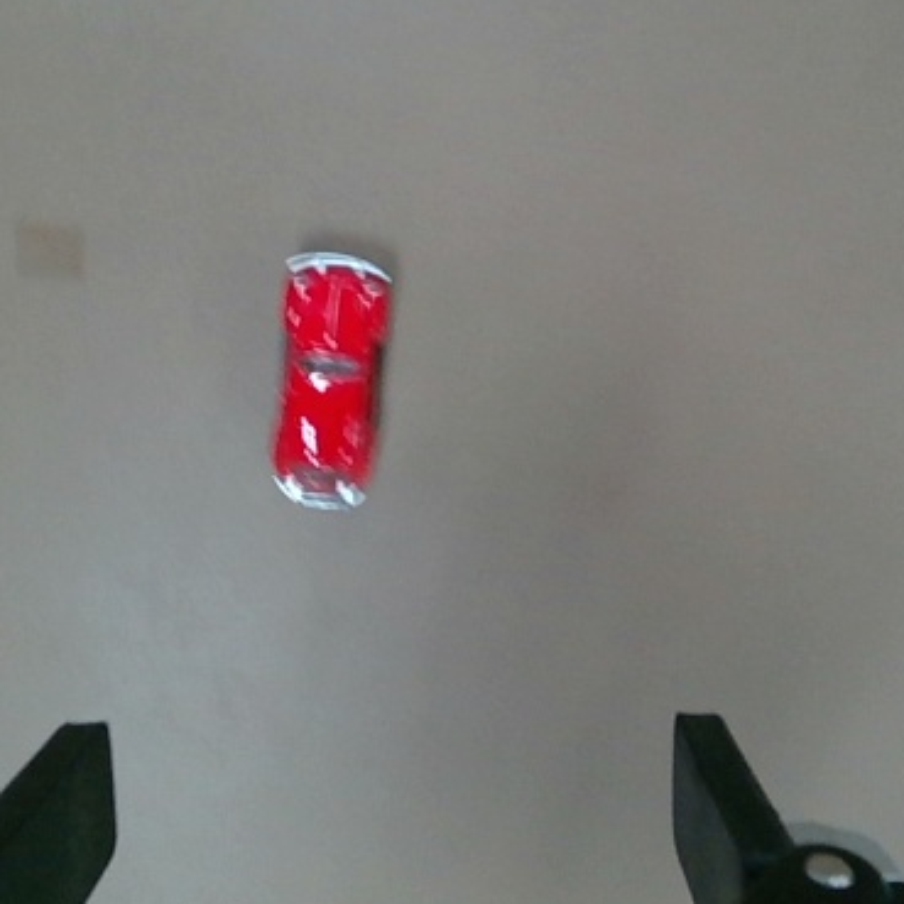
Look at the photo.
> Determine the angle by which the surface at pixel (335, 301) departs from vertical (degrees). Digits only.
74
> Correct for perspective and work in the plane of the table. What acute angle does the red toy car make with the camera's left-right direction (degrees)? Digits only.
83
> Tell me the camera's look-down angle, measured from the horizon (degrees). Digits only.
67
